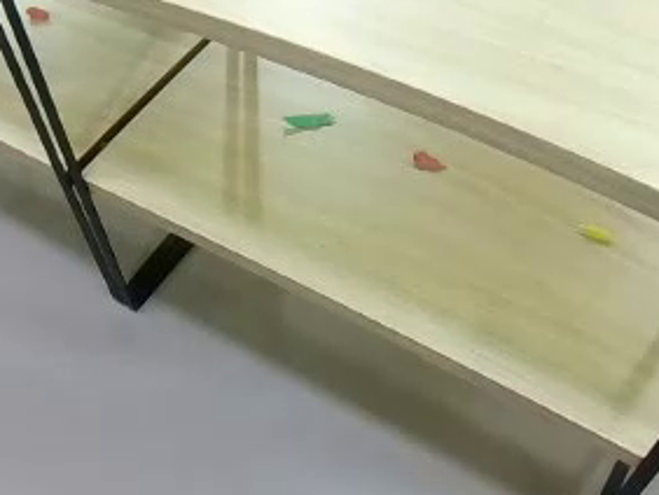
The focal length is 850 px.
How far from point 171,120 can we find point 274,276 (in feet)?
0.46

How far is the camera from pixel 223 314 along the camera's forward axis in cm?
61.2

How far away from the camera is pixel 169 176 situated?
1.658 ft

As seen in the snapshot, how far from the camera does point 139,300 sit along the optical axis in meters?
0.61

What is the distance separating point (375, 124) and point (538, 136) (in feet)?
0.81

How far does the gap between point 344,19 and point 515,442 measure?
0.34 metres

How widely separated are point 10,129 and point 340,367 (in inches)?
10.88

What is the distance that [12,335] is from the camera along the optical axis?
0.61 m

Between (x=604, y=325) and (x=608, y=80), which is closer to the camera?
(x=608, y=80)

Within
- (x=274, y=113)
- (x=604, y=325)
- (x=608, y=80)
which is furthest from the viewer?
(x=274, y=113)

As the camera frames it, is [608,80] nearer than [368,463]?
Yes

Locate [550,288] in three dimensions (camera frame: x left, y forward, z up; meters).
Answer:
(-0.118, 0.445, -0.020)

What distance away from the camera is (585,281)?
44.7 cm

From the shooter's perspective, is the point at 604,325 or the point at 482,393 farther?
the point at 482,393

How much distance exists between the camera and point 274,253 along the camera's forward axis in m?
0.47

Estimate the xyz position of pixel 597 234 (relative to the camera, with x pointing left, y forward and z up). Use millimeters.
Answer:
(-151, 466, 9)

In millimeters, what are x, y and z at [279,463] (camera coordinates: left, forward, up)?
(32, 547, -142)

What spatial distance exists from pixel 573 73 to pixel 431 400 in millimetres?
316

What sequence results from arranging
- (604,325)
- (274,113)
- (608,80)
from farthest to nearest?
(274,113) > (604,325) > (608,80)

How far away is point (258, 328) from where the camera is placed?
605mm

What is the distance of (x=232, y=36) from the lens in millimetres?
330

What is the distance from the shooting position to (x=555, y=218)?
474 millimetres

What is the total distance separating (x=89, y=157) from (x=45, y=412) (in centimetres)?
18.9
